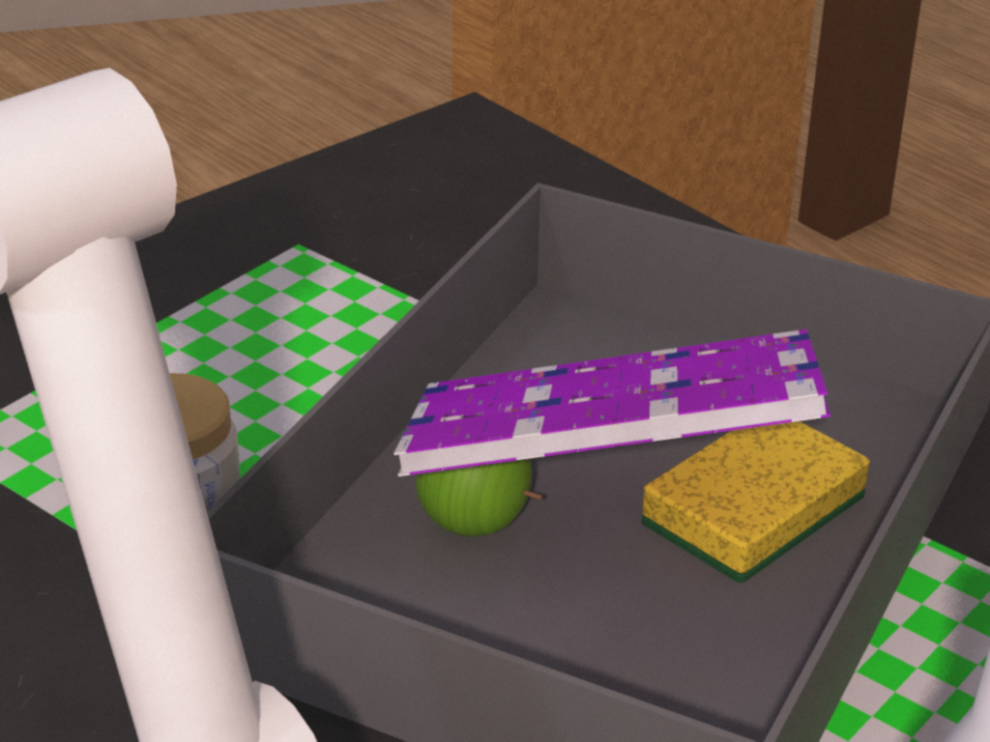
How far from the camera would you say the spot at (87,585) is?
1023 mm
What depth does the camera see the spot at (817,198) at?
2727 mm
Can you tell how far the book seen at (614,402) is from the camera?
970 mm
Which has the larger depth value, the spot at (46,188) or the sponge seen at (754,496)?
The sponge seen at (754,496)
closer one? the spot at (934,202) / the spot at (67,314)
The spot at (67,314)
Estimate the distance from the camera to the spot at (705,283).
1209 mm
